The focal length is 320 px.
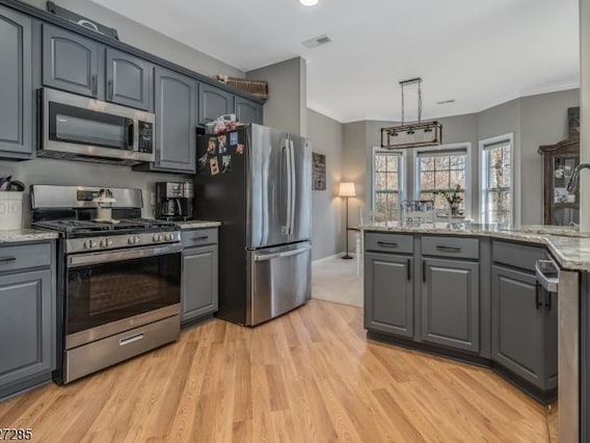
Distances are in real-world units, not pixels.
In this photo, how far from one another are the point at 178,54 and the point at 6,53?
5.39 feet

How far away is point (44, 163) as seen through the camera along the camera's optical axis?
246 cm

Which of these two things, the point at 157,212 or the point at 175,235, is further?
the point at 157,212

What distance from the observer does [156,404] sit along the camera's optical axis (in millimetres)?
1823

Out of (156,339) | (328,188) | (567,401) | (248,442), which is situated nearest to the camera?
(567,401)

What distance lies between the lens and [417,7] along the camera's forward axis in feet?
9.18

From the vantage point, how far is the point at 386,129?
411 cm

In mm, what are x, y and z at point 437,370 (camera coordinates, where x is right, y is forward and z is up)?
(959, 2124, -999)

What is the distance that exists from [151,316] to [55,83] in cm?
174

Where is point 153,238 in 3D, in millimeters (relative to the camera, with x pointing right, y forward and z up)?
(-1046, 2442, -127)

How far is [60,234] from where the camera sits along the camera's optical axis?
2008 millimetres

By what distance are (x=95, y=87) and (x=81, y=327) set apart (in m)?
1.71

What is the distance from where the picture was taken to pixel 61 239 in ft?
6.60

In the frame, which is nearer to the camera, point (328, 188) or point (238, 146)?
point (238, 146)

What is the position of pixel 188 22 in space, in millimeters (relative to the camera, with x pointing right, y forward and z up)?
(-990, 3065, 1859)

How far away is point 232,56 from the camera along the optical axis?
12.3 ft

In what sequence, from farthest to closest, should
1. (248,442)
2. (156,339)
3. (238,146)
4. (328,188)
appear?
(328,188) > (238,146) > (156,339) > (248,442)

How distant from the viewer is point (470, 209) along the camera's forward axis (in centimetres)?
625

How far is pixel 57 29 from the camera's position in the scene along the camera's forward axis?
226 centimetres

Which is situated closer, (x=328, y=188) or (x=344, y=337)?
(x=344, y=337)

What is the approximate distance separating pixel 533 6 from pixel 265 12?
7.88 ft

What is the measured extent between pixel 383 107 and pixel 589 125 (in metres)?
4.21

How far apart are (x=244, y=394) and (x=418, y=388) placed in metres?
1.04
